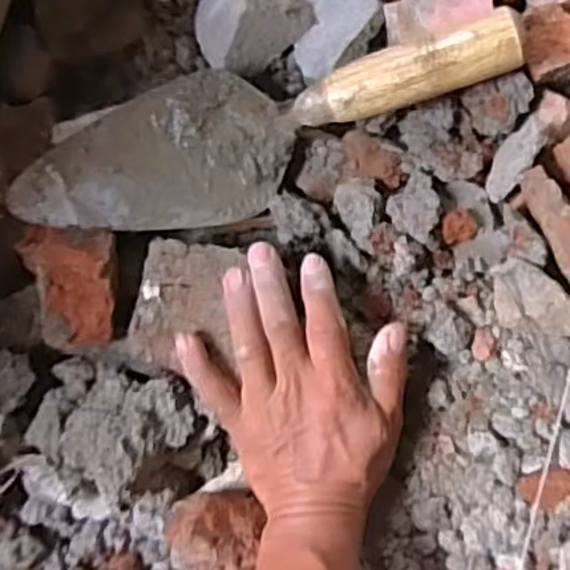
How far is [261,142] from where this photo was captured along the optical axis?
1.546 ft

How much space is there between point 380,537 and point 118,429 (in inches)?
6.51

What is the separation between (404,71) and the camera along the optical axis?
0.405m

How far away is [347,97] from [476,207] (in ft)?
0.326

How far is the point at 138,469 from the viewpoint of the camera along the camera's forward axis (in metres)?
0.452

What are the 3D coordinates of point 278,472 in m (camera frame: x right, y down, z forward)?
(-0.002, 0.103, 0.434)

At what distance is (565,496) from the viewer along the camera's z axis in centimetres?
41.3

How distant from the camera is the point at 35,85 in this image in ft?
1.772

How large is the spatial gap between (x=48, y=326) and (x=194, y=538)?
152 mm

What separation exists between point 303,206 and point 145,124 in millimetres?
109

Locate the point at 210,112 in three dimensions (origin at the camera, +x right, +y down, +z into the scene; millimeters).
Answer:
(-43, -104, 472)

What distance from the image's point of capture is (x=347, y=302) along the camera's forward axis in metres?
0.470

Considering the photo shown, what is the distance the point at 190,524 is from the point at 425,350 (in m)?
0.163

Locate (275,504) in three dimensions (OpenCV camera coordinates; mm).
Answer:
(-3, 123, 442)

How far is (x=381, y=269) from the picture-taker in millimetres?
455

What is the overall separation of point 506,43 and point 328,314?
0.574 feet

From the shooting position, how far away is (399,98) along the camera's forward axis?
16.33 inches

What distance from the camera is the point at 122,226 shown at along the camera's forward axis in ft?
1.570

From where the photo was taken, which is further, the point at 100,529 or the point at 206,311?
the point at 100,529
